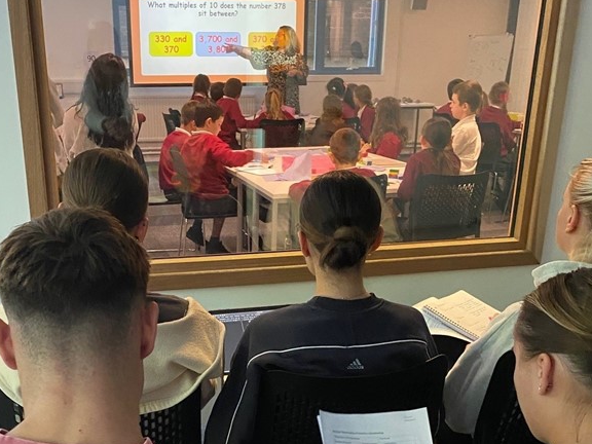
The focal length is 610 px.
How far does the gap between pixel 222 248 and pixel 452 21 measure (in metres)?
3.02

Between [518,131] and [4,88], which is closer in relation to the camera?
[4,88]

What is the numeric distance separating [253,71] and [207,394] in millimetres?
2950

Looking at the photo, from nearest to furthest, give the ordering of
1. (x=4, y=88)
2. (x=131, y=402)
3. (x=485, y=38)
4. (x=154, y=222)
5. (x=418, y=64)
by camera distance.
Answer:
(x=131, y=402) < (x=4, y=88) < (x=154, y=222) < (x=485, y=38) < (x=418, y=64)

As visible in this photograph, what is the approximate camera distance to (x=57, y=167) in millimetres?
1940

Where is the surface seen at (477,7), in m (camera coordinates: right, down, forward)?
(1.20, -1.42, 4.03)

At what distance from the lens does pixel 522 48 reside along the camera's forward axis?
9.01 feet

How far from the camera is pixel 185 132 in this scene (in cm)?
322

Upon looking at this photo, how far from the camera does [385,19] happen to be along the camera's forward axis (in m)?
4.74

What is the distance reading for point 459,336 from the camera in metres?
1.65

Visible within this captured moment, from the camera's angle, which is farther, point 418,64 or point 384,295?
point 418,64

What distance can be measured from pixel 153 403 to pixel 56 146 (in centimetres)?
116

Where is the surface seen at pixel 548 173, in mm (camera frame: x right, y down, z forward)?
(977, -189, 2366)

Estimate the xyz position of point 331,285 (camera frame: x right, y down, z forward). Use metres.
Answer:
(0.07, 0.13, 1.27)

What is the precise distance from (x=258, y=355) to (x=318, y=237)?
0.95ft

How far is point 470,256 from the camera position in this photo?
242cm

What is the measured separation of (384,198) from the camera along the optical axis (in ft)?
9.26

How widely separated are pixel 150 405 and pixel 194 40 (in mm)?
2994

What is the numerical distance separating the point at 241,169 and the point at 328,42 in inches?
70.8

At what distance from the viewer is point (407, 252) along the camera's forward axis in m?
2.37

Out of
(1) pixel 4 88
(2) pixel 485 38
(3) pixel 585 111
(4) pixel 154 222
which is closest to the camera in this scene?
(1) pixel 4 88

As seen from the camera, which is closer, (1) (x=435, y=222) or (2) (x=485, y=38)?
(1) (x=435, y=222)

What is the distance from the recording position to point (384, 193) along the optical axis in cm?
287
